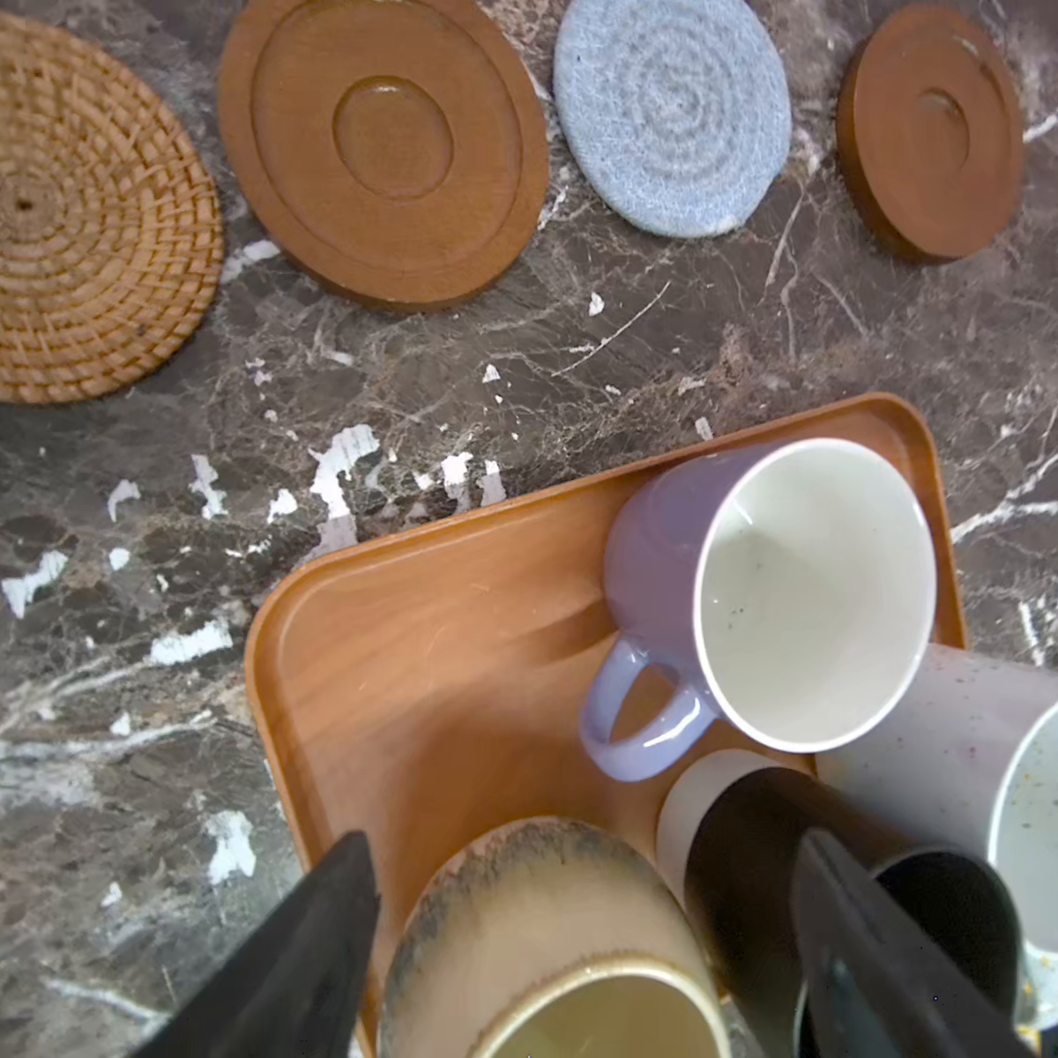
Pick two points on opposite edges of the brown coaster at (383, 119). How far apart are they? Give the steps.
Actual size ≈ 10.7 cm
Opposite edges: (228, 155), (547, 155)
Apparent size = 547 − 228 = 319 px
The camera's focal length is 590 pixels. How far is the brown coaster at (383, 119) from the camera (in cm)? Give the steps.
Distance = focal length × actual size ÷ apparent size = 590 × 10.7 ÷ 319 = 19.8 cm
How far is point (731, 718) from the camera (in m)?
0.17
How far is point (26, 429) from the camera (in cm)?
18.4
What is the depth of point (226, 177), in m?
0.20
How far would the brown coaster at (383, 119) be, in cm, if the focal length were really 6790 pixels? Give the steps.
Distance = focal length × actual size ÷ apparent size = 6790 × 10.7 ÷ 319 = 227.8 cm
